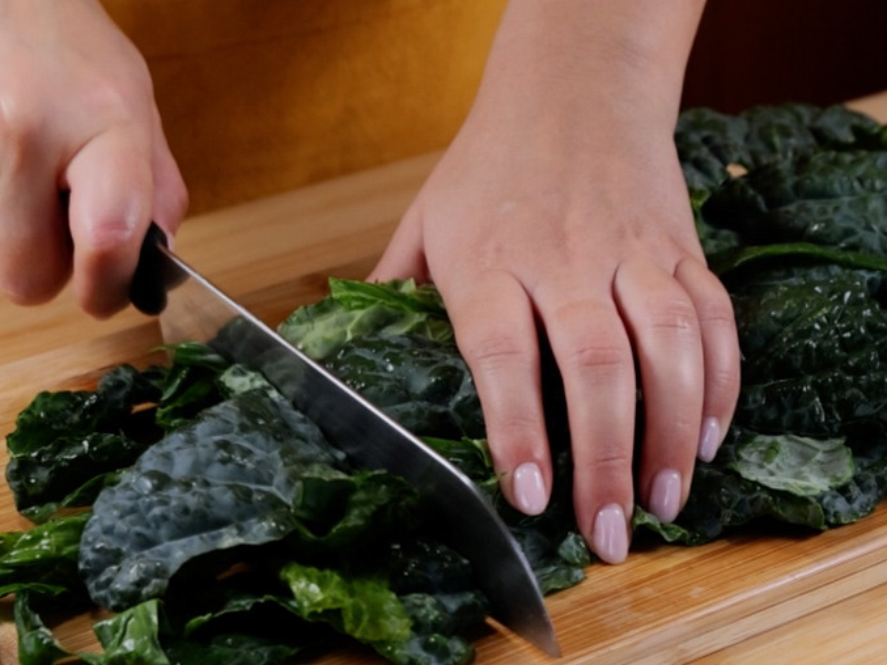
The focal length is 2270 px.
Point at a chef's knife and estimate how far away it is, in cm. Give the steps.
Pixel: (349, 430)
Opposite edges: (141, 249), (557, 649)
Apparent size = √((557 − 141)² + (649 − 249)²) = 577 px
Physical size ≈ 16.5 cm
Distance from the camera = focal length × physical size ÷ apparent size = 2270 × 16.5 ÷ 577 = 64.9 cm
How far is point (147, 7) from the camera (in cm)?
90.5
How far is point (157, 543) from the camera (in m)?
0.614
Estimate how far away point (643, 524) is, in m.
0.649
